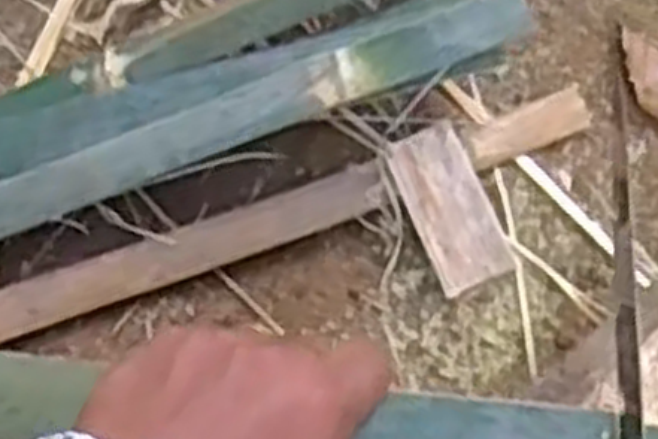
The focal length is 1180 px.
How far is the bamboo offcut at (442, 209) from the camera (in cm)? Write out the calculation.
Endpoints: (415, 134), (483, 283)
Physical size ≈ 8.6 cm
Apparent size = √((483 − 415)² + (283 − 134)²) = 164 px
Depth = focal length × physical size / apparent size = 1180 × 8.6 / 164 = 61.9 cm
